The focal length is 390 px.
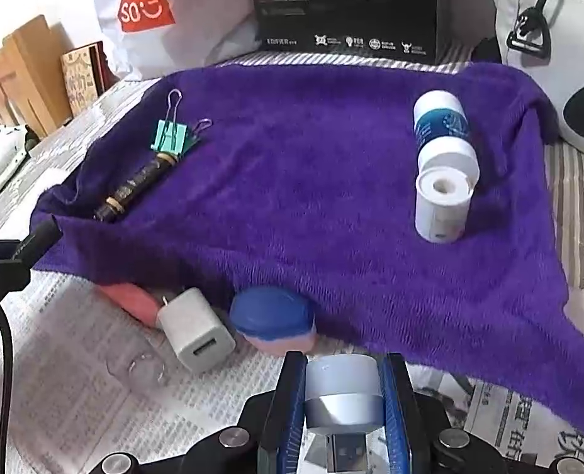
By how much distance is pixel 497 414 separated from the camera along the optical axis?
0.14 m

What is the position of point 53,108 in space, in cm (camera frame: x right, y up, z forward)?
(-59.9, 32.4, 79.5)

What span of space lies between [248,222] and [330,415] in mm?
158

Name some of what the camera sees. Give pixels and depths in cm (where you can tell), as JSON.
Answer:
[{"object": "blue-lidded pink jar", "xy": [273, 317], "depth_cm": 15.9}, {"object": "clear cup", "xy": [138, 369]}, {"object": "white charger", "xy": [197, 329], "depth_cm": 17.2}]

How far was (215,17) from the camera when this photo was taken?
39.6cm

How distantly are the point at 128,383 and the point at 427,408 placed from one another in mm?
164

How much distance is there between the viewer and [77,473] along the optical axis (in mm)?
151

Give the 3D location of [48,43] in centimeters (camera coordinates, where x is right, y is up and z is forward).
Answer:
(-59.9, 46.7, 71.1)

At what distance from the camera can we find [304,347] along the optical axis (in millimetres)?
171

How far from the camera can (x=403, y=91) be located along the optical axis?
0.28 meters

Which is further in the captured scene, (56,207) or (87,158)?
(87,158)

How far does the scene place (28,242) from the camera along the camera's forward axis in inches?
7.74

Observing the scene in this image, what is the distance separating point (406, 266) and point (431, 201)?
3.7cm

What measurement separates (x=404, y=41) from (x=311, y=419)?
1.225ft

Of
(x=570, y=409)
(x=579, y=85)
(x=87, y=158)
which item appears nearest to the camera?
(x=570, y=409)

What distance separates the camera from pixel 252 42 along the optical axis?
0.44m

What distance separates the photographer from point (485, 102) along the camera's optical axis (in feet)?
0.81

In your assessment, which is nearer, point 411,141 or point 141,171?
point 411,141
